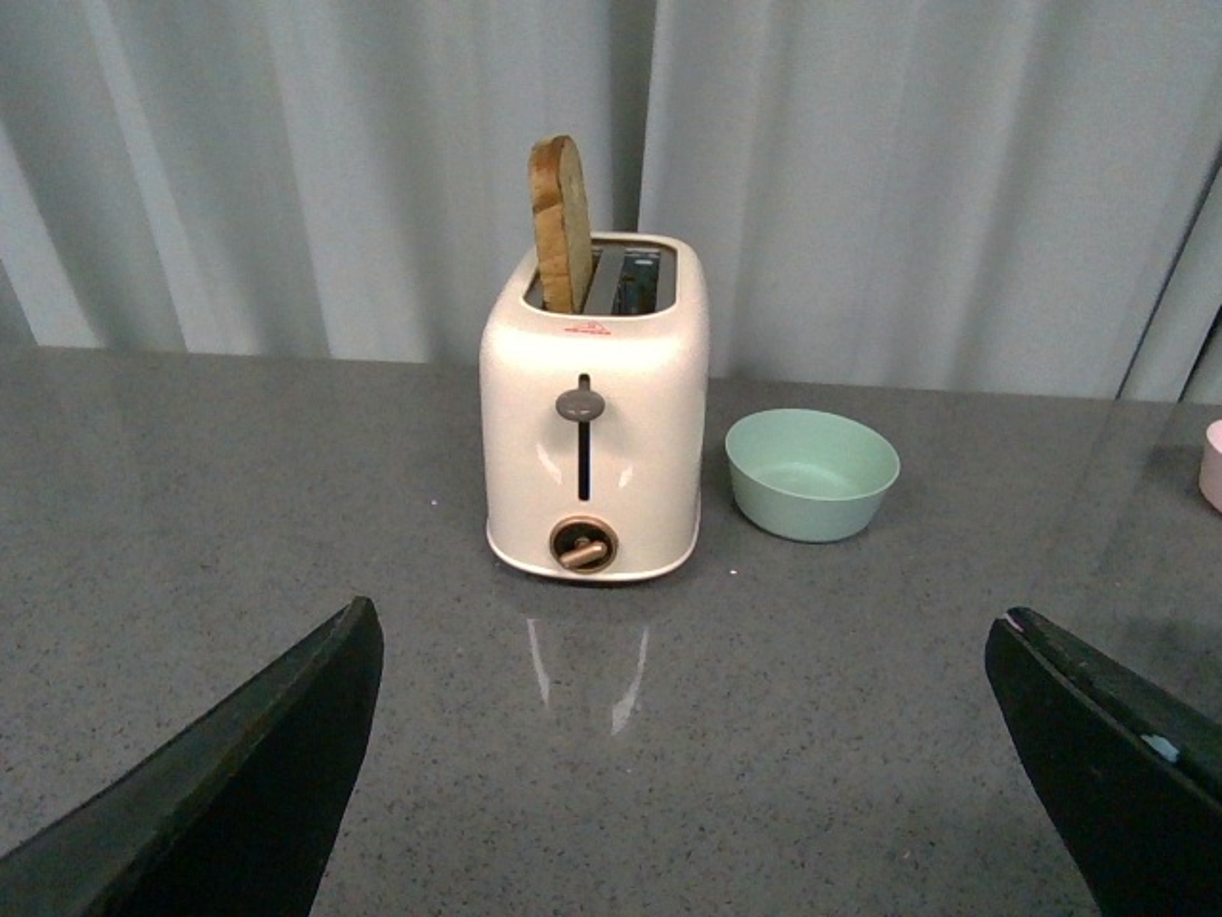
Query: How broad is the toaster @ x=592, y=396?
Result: 12.1 cm
